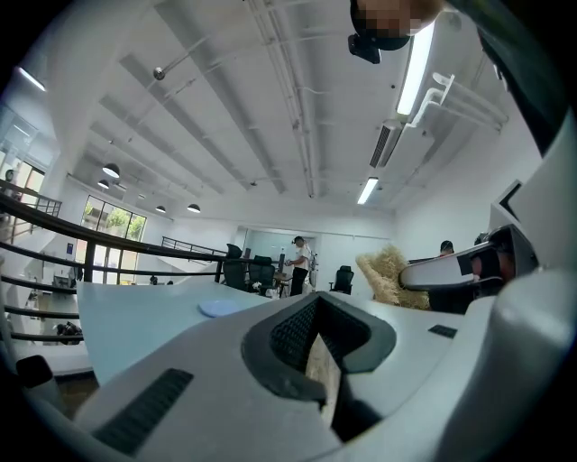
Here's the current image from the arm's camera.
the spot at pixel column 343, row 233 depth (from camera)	4.40 meters
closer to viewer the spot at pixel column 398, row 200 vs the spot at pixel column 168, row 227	The spot at pixel column 398, row 200
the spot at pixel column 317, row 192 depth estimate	4.40 meters
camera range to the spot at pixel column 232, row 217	5.68 meters
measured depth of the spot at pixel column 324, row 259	4.35 meters
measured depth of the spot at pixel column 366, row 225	4.28 meters
